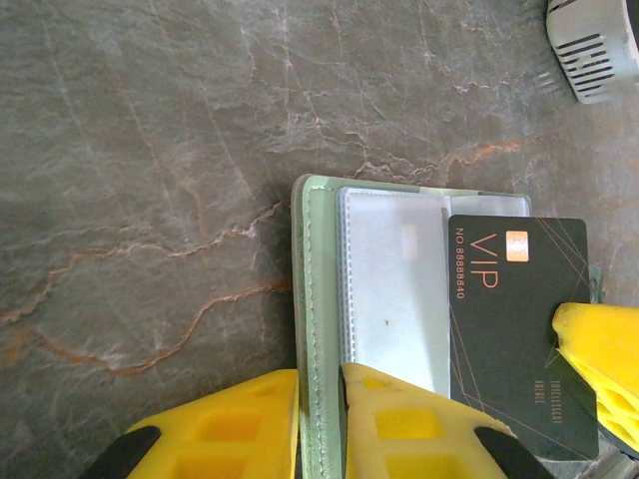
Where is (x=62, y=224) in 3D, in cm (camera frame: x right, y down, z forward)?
(-4.5, -0.3, 7.0)

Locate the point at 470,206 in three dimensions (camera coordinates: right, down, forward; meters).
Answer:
(0.059, -0.013, 0.149)

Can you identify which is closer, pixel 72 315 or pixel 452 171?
pixel 72 315

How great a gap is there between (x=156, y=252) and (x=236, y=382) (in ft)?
0.12

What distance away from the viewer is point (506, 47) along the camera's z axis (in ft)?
0.68

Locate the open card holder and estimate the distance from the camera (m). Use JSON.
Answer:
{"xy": [318, 299], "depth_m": 0.098}

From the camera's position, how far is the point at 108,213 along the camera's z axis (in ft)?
0.24

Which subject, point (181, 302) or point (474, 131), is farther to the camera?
point (474, 131)

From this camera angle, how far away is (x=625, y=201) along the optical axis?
15.00 inches

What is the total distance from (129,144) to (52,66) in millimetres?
18

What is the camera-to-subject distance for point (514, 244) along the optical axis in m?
0.14

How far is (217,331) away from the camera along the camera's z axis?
0.290 ft

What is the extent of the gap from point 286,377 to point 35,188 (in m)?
0.06

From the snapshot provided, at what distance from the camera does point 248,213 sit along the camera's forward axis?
0.10 m

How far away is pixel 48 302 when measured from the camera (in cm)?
6.8

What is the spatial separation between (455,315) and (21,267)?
121mm

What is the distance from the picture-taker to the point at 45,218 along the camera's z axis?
0.07 metres

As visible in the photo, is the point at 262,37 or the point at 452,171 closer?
the point at 262,37
